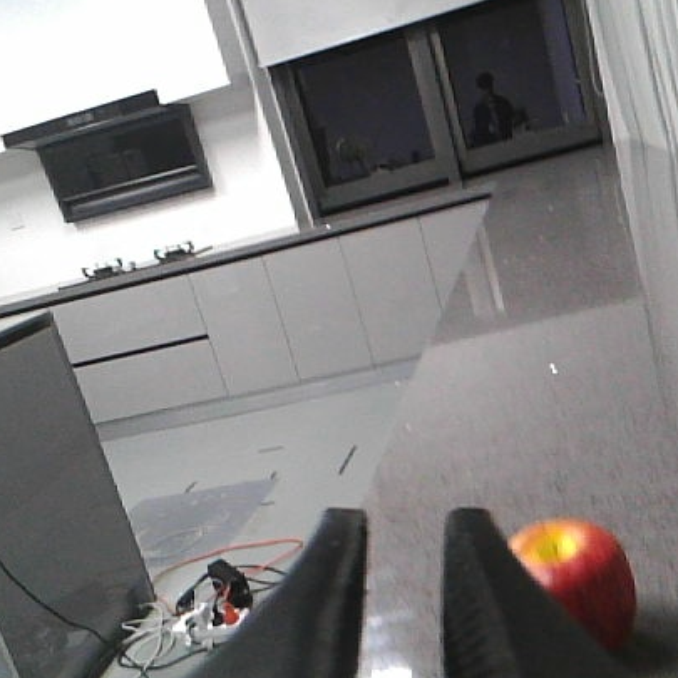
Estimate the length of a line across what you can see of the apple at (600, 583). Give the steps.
True span ≈ 7.1 cm
Edges: (539, 522), (635, 618)
Span in pixels = √((635 − 539)² + (618 − 522)²) = 136 px
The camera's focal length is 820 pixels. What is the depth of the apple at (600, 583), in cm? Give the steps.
Depth = focal length × true span ÷ span in pixels = 820 × 7.1 ÷ 136 = 42.8 cm
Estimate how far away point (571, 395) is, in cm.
85.4
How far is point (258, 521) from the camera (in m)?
3.01
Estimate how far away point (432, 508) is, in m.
0.68
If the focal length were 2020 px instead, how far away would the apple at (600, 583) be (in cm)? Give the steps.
Depth = focal length × true span ÷ span in pixels = 2020 × 7.1 ÷ 136 = 105.5 cm
